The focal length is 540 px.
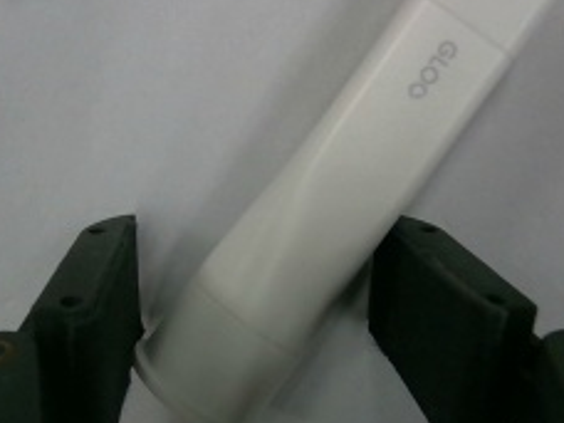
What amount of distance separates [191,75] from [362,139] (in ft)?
0.135

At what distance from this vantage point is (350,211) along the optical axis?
8.0cm

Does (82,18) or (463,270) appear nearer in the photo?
(463,270)

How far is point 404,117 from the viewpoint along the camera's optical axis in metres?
0.081

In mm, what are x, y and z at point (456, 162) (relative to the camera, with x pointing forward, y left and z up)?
(109, -33, 10)

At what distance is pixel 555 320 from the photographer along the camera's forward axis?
0.112 meters

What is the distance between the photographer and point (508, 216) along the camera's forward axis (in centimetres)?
11.1

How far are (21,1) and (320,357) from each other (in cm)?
9.2

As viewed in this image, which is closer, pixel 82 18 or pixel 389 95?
pixel 389 95

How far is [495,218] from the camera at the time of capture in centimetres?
11.0

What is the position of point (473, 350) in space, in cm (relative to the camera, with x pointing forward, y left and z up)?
(6.8, -2.3, -1.7)

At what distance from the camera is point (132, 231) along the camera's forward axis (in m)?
0.098

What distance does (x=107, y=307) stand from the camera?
67 mm

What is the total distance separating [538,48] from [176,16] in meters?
0.069

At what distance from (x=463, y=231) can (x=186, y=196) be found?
5.5 cm

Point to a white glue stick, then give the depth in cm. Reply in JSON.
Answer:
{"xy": [357, 181], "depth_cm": 8.0}

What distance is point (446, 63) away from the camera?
8.3 centimetres
